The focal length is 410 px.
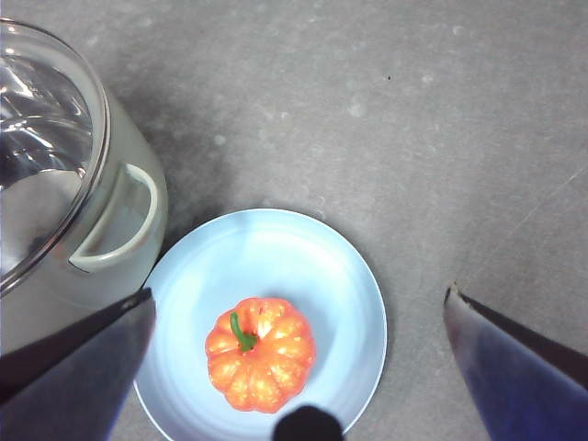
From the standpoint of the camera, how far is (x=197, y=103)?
0.443 meters

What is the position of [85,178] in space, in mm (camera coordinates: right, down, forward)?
(-130, -25, 251)

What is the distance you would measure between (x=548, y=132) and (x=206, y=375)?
0.395 m

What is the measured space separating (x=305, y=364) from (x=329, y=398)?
0.054m

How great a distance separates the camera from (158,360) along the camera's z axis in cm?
33.2

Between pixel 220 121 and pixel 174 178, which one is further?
pixel 220 121

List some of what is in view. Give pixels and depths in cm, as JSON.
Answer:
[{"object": "pumpkin", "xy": [260, 354], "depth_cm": 28.5}]

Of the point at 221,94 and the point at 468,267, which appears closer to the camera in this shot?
the point at 468,267

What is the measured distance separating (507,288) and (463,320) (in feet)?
0.898

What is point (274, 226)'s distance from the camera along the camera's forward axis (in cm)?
36.8

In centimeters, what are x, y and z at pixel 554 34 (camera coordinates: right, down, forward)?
(28.7, -21.0, 47.0)

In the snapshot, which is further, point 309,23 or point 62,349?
point 309,23

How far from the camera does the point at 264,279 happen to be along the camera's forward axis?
1.189 feet

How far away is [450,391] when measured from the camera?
1.068ft

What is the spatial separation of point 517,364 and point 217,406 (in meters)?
0.279

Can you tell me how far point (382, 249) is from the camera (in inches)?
14.69

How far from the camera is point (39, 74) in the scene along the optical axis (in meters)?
0.328

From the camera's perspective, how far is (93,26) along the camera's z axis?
49.3 centimetres
